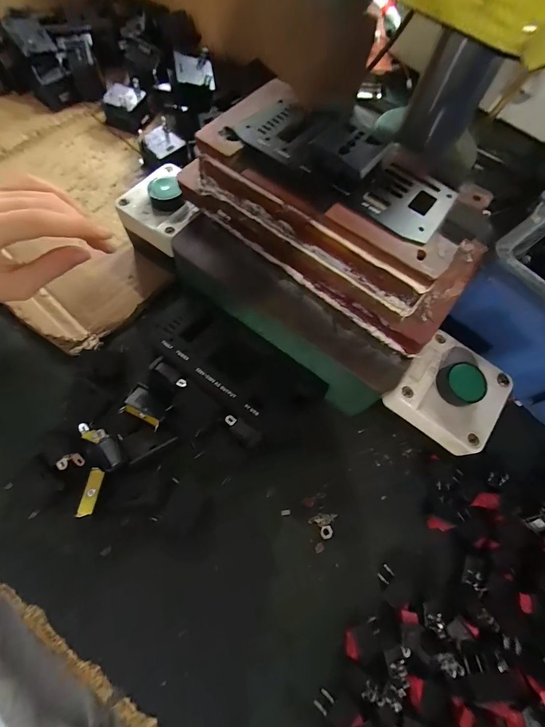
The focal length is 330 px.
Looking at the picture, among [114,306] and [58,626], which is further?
[114,306]

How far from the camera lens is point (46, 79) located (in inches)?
13.18

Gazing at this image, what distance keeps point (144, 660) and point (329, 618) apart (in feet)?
0.389

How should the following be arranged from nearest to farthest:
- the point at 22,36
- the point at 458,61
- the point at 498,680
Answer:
the point at 498,680
the point at 458,61
the point at 22,36

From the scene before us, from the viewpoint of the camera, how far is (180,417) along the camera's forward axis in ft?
0.810

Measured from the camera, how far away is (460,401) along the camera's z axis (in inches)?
8.79

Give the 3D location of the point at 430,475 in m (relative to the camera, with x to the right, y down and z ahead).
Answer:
(0.123, 0.088, 0.258)

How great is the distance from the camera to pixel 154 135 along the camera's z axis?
328 mm

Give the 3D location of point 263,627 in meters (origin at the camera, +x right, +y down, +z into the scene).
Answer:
(-0.006, 0.172, 0.216)

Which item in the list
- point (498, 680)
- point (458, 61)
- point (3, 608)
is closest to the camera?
point (498, 680)

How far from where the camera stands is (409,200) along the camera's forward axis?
20.4 centimetres

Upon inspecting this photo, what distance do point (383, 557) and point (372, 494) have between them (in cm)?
4.2

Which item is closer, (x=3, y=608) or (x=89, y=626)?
(x=89, y=626)

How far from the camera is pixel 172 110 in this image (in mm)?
366

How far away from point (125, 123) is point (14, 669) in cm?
50.7

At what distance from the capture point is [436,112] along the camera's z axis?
0.920 ft

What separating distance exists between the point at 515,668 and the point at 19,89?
0.656 metres

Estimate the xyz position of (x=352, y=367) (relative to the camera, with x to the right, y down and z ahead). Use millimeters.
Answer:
(54, 3, 224)

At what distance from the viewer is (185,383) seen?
24.7cm

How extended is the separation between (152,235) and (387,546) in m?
0.296

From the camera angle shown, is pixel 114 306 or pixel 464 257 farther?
pixel 114 306

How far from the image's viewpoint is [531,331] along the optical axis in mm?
240

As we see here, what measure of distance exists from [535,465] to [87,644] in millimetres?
342
